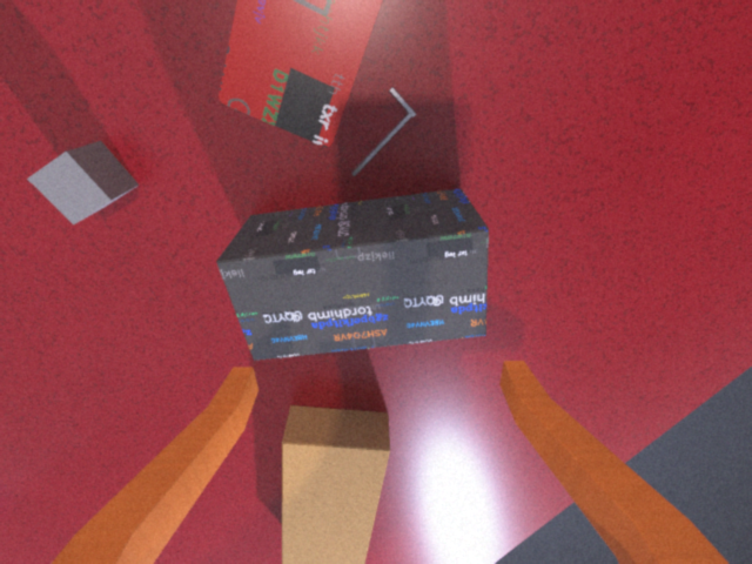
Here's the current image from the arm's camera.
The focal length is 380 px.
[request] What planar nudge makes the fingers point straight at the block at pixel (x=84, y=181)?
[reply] Left by 12.8 centimetres / up by 4.3 centimetres
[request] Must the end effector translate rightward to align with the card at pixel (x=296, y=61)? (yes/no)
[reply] No
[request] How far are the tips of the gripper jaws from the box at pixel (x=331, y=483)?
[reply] 18.9 centimetres
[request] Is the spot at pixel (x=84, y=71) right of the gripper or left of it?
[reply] Left
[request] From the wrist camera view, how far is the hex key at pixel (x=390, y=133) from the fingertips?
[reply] 11.5 centimetres
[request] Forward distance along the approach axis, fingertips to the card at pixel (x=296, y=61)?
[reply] 10.0 centimetres
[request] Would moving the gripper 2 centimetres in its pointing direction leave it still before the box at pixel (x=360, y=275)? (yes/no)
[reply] Yes
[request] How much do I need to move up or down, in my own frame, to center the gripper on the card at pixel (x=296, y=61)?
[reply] Up by 8.9 centimetres
